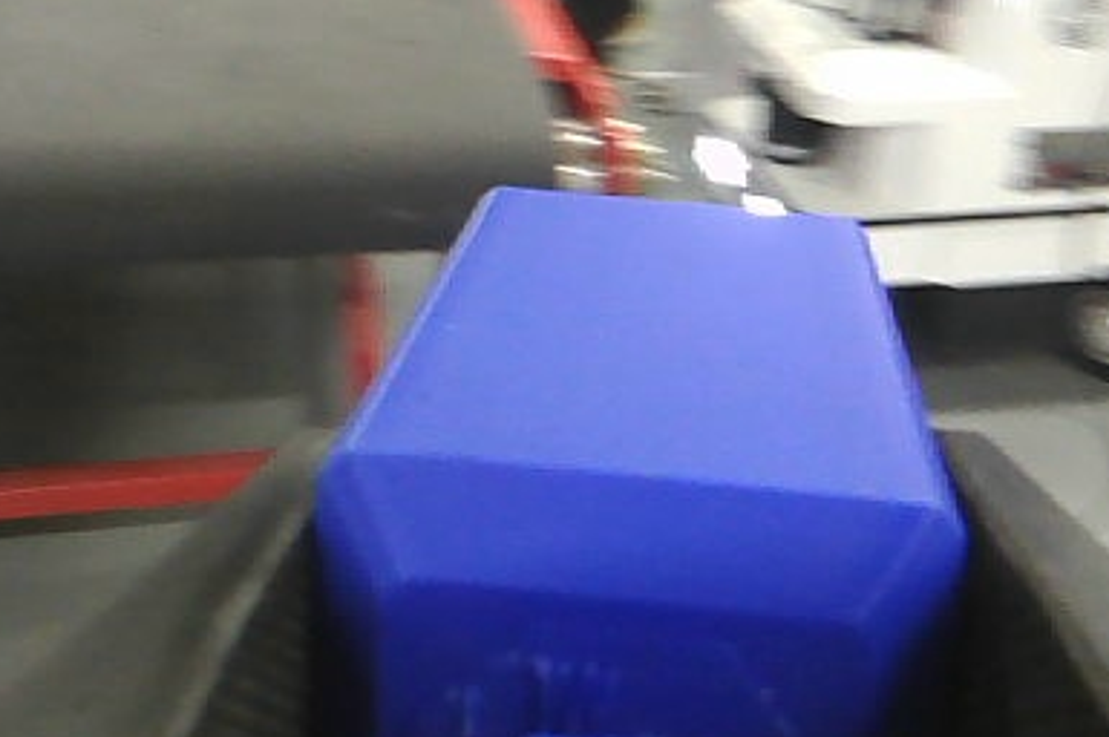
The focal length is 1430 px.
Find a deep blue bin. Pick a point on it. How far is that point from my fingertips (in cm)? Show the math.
Where the fingertips would meet: at (650, 537), depth ≈ 12.0 cm
Deep blue bin: at (635, 499), depth ≈ 9.2 cm
Forward = object depth − fingertip depth = 9.2 − 12.0 = -2.8 cm
Right of the fingertips ≈ -0.1 cm
Down from the fingertips ≈ -1.0 cm
Straight-line distance = √(forward² + right² + down²) = √((-2.8)² + (-0.1)² + (-1.0)²) = 3.0 cm
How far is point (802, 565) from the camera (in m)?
0.09
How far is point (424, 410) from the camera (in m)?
0.10
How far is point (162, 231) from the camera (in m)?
0.86
